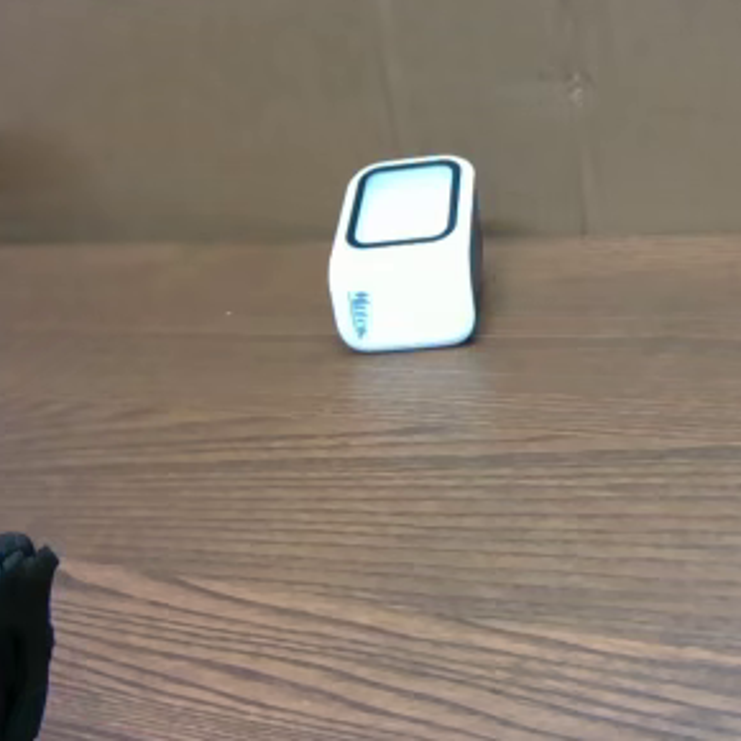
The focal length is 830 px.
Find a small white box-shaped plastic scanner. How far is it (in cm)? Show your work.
Location: (407, 244)
Opposite edges: (333, 254), (479, 254)
Size in pixels = 479 - 333 = 146 px
Physical size ≈ 9.2 cm
Distance from the camera = focal length * physical size / size in pixels = 830 * 9.2 / 146 = 52.3 cm
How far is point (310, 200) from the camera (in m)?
0.729
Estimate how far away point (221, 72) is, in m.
0.699
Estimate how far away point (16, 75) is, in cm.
78.0
